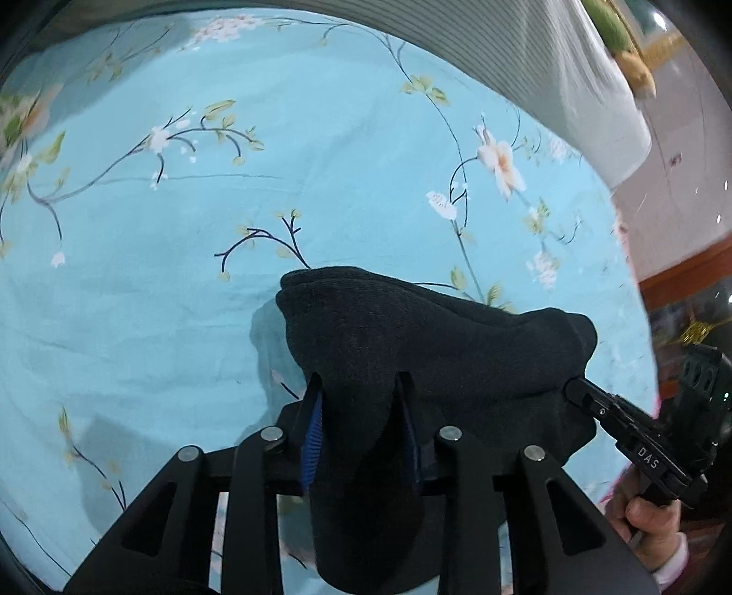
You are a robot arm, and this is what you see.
Which one is less deep in the scene, the surface at column 347, row 260 or the surface at column 510, row 91?
surface at column 347, row 260
Tell me which of the surface at column 363, row 514 and the surface at column 239, row 395 sits nearer to the lens.
surface at column 363, row 514
please estimate depth for the surface at column 273, row 347
Use cm. Just the number.
15.4
